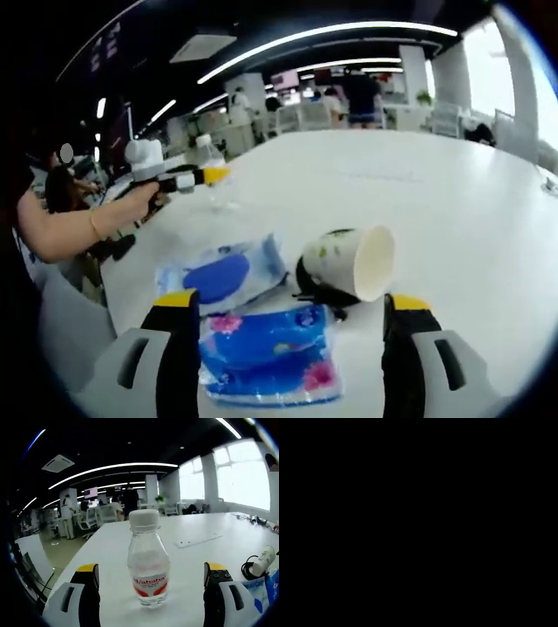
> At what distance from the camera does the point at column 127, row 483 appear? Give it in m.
5.1 m, roughly.
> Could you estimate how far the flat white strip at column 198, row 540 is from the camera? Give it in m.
0.4 m.
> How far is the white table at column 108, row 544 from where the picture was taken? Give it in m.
Estimated at 0.4 m.
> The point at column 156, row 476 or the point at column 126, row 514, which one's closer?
That's the point at column 126, row 514.
